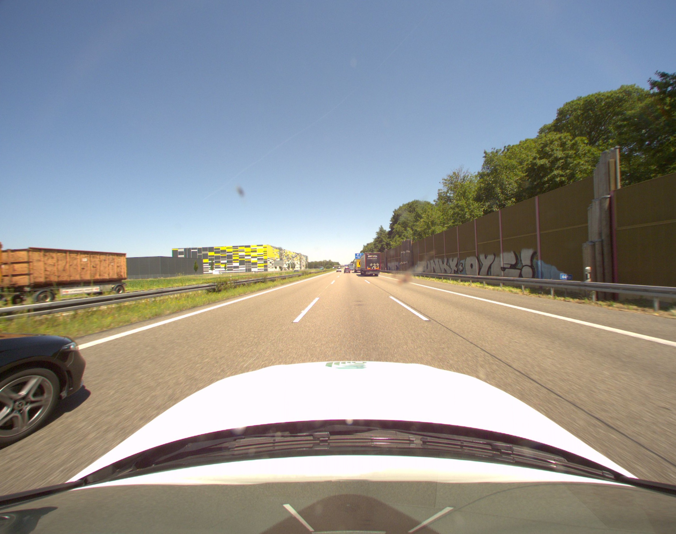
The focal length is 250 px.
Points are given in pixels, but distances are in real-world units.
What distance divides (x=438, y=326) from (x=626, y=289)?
25.0ft

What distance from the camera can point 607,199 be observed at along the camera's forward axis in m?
10.7

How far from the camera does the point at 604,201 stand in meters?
10.8

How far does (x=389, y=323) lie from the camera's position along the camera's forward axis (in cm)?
683

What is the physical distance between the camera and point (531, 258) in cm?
1761

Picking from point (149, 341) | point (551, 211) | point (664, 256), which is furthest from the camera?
point (551, 211)

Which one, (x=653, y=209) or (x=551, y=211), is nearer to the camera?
(x=653, y=209)

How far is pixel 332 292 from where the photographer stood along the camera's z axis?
15870 mm

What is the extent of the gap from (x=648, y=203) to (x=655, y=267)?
237cm

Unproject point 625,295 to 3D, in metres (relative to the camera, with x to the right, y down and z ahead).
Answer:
(11.59, 1.23, 10.38)

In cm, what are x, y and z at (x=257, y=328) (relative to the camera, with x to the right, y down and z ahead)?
(-219, 160, 648)

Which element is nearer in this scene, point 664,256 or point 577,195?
point 664,256

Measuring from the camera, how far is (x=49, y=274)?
17.6 m

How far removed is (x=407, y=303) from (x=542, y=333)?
5186mm

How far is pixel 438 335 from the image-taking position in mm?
5522

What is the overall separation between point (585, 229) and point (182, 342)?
61.3 ft

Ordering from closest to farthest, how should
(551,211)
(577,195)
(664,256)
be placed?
(664,256)
(577,195)
(551,211)

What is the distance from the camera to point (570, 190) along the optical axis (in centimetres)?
1434

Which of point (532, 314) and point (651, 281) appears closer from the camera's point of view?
point (532, 314)

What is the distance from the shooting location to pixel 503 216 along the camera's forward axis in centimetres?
2043

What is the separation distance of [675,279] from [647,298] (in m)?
1.11

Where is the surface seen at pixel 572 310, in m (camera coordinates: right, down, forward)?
(7.47, 1.44, 8.24)

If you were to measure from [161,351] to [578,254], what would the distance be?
19.0m
